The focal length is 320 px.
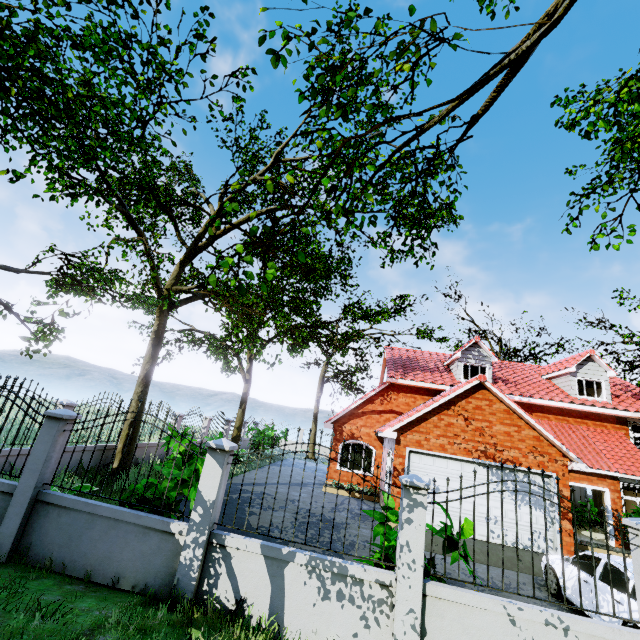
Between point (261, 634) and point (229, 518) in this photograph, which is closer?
point (261, 634)

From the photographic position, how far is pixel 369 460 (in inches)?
695

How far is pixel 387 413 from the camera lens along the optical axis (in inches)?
721

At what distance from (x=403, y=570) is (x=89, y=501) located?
17.5 ft

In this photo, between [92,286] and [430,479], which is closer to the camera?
[92,286]

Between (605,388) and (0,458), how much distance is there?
25.6 metres

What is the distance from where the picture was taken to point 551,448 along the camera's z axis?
1161cm

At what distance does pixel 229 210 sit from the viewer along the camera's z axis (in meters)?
3.36

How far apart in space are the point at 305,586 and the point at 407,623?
58.6 inches

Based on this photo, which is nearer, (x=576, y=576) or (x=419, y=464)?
(x=576, y=576)

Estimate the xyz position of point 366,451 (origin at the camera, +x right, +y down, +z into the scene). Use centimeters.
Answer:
(259, 732, 1781)

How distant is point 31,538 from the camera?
5.46 meters

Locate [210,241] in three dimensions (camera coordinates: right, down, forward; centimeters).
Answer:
(-488, -350, 1425)

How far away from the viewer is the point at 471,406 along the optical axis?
1238 centimetres

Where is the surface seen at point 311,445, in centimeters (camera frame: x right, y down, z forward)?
(-81, 1200, 3059)

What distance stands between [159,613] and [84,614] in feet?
3.32

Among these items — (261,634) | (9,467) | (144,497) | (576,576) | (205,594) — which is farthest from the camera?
(9,467)

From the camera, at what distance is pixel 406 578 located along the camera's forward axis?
181 inches

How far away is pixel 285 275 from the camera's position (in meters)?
15.3

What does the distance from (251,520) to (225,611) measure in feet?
18.4

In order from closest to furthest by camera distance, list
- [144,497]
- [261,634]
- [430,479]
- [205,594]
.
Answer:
[261,634], [205,594], [144,497], [430,479]

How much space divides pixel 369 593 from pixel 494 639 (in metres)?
1.72

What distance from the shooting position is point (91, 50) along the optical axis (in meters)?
2.59
